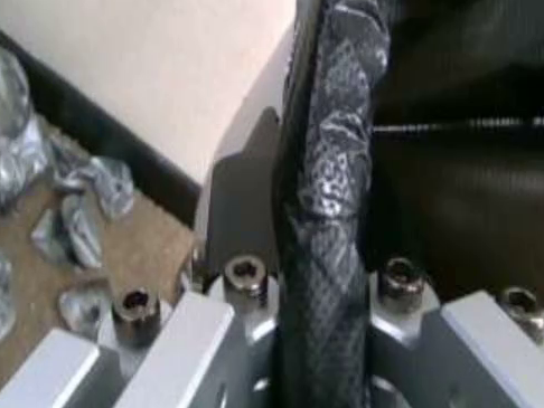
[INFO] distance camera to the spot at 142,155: 24.0 in
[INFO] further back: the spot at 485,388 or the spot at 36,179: The spot at 36,179
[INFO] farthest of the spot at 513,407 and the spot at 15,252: The spot at 15,252
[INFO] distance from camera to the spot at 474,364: 3.3 in
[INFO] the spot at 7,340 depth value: 18.7 in
